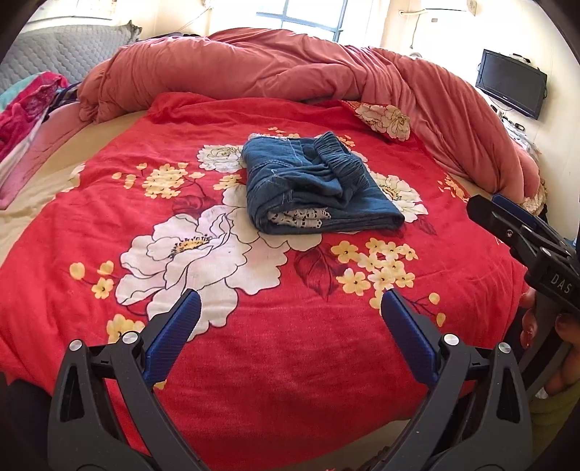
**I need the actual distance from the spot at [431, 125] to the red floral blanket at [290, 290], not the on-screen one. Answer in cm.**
67.8 centimeters

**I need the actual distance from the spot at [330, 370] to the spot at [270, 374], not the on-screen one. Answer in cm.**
3.9 centimeters

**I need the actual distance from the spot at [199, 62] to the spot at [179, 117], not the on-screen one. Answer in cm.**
18.4 centimeters

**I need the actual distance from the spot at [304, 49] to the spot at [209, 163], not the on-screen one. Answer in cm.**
56.7 centimeters

